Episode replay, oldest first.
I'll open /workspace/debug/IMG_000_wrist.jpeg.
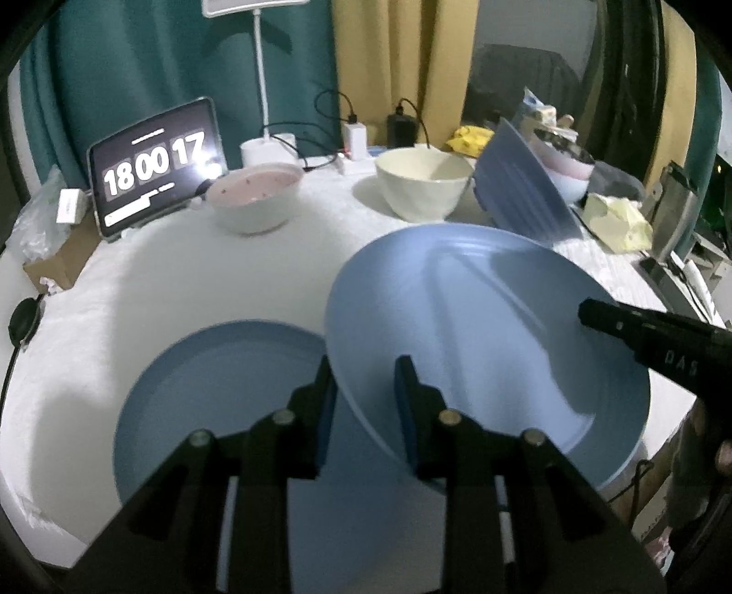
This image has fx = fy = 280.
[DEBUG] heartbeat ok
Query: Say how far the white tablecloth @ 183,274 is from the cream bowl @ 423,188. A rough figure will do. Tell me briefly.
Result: The distance is about 278 millimeters.
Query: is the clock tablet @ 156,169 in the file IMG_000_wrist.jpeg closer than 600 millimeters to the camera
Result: Yep
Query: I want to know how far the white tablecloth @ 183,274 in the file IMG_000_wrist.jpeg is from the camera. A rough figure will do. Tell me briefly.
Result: Depth: 266 millimeters.
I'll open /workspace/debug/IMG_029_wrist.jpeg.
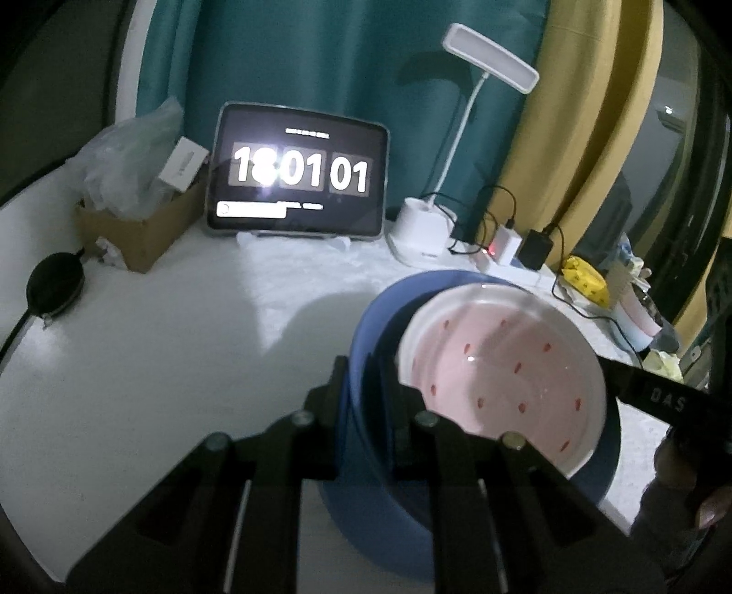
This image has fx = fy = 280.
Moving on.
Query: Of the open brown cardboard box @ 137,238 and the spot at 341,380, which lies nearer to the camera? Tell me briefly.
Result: Should be the spot at 341,380.
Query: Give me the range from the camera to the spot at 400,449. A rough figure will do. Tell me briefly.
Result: 68 millimeters, roughly.
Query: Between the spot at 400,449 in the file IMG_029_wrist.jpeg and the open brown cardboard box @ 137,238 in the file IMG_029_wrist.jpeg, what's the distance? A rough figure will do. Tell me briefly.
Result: Just about 294 millimeters.
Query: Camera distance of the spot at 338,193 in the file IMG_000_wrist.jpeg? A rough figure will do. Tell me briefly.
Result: It's about 382 millimeters away.
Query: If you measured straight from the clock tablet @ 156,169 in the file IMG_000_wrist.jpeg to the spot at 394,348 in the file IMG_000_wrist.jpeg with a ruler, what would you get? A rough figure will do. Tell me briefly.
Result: Roughly 455 millimeters.
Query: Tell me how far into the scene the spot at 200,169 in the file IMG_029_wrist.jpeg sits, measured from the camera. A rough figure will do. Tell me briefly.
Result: Its depth is about 287 millimeters.
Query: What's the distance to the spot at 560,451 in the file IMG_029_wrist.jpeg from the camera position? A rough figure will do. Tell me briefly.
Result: Its depth is about 98 millimeters.
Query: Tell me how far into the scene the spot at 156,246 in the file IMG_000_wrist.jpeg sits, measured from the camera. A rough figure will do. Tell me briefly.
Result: Around 304 millimeters.
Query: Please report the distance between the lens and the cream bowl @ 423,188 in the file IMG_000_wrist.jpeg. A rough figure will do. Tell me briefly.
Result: Estimated at 273 millimeters.
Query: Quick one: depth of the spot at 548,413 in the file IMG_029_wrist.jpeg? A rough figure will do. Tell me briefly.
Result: It's 128 millimeters away.
